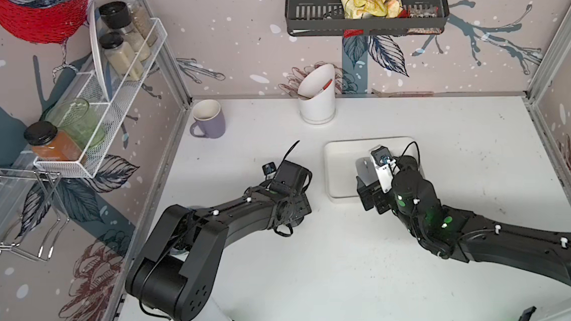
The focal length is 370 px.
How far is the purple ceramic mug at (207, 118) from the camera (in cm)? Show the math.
Actual size ≈ 11.5 cm
Opposite edges: (207, 99), (207, 137)
Size in pixels = 137 - 99 = 38 px
Depth = focal length * actual size / size in pixels = 370 * 11.5 / 38 = 112.0 cm
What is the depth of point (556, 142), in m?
1.150
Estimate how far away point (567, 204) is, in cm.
98.0
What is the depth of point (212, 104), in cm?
107.5
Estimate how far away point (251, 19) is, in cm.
106.9
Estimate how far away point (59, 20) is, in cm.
74.7
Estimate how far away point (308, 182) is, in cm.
80.7
